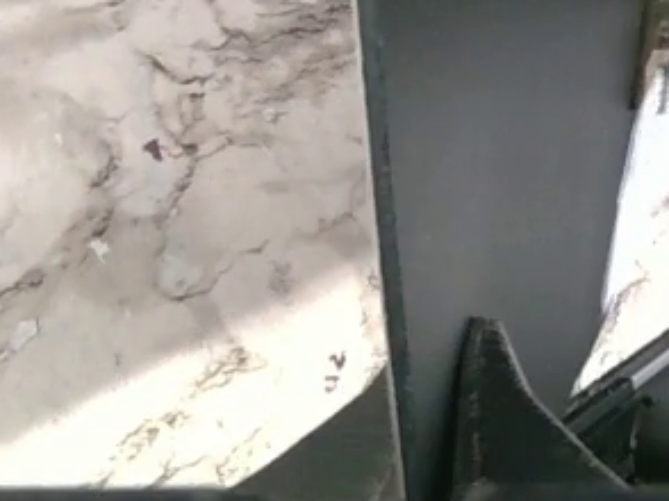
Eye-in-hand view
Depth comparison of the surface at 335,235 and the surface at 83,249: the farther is the surface at 335,235.
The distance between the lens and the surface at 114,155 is 365 mm.
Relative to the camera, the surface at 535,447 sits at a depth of 88 mm.
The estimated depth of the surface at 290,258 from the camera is 421 mm.
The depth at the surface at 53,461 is 349 mm.
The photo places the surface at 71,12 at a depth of 353 mm.
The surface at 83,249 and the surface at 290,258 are 98 mm apart.
